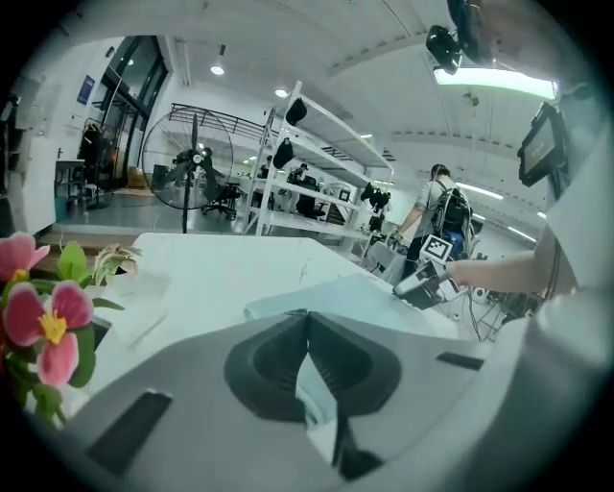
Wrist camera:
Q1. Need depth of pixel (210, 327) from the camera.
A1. 16.3 centimetres

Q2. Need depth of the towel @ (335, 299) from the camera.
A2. 30.4 centimetres

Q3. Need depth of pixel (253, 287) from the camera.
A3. 27.7 centimetres

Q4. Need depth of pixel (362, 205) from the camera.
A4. 246.6 centimetres

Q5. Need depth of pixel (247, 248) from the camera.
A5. 43.9 centimetres

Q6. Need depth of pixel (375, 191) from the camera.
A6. 196.7 centimetres

